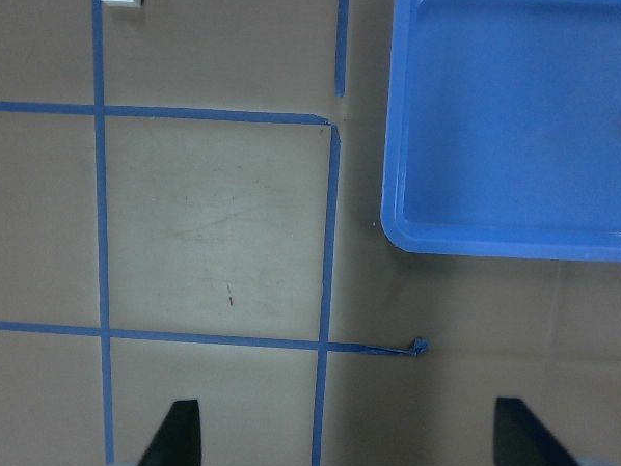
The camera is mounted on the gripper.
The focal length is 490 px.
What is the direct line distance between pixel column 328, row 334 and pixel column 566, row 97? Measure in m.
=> 0.325 m
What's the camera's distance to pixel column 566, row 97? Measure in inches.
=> 17.7 in
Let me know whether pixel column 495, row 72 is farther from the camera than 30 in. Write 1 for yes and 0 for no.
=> 0
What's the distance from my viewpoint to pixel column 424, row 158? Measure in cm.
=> 46.1 cm
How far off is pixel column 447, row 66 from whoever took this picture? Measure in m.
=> 0.452 m
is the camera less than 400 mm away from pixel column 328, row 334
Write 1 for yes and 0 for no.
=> 0
